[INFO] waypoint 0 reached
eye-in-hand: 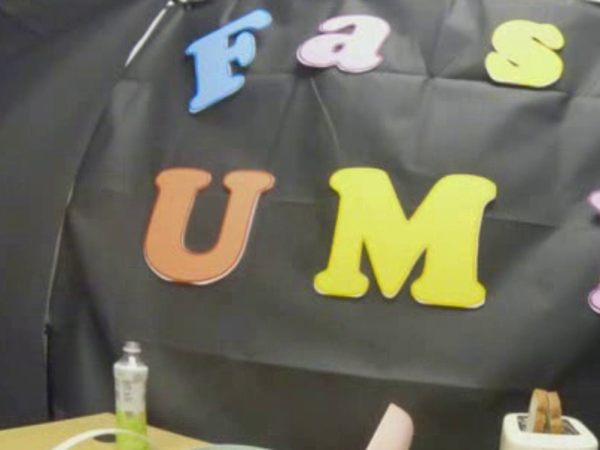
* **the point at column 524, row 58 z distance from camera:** 104 centimeters
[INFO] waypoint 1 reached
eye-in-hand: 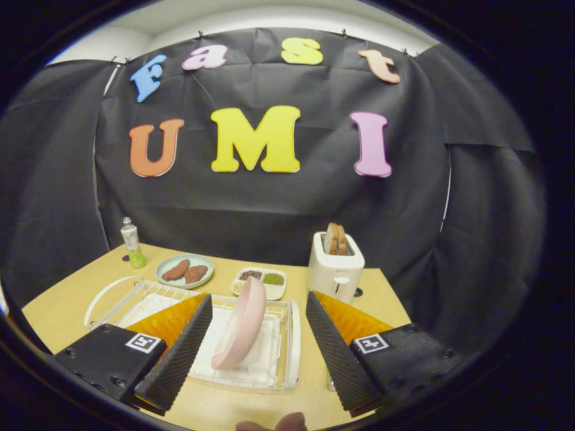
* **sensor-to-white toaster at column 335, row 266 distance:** 43 centimeters
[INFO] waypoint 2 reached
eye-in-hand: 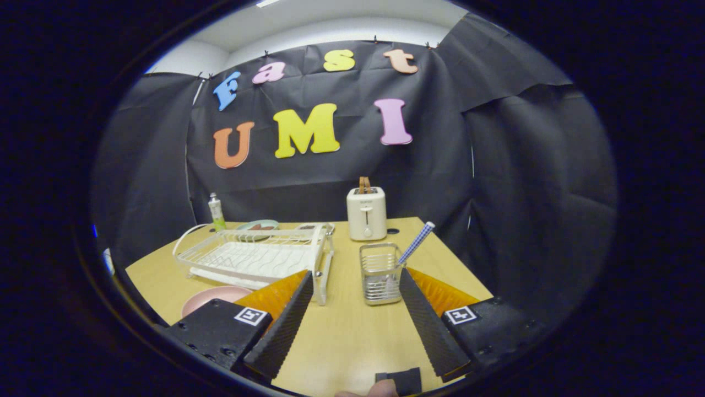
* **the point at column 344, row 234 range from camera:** 65 centimeters
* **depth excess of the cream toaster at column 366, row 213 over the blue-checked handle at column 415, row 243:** 31 centimeters
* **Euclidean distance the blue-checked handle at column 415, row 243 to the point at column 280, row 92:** 109 centimeters
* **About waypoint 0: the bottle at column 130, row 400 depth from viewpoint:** 73 centimeters
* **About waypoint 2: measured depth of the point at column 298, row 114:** 80 centimeters
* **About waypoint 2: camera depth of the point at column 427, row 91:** 77 centimeters
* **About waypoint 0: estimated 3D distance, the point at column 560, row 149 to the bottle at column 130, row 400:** 102 centimeters
